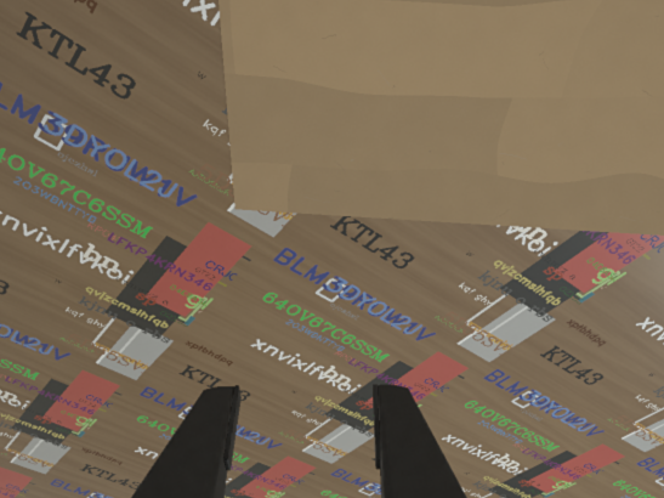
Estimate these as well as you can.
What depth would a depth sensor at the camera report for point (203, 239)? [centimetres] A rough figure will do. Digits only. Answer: 39
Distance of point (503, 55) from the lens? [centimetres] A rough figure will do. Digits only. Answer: 30
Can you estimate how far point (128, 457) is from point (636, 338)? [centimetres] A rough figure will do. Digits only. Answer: 42
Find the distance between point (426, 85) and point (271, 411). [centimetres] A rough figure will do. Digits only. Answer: 30
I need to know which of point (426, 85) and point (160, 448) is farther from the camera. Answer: point (160, 448)
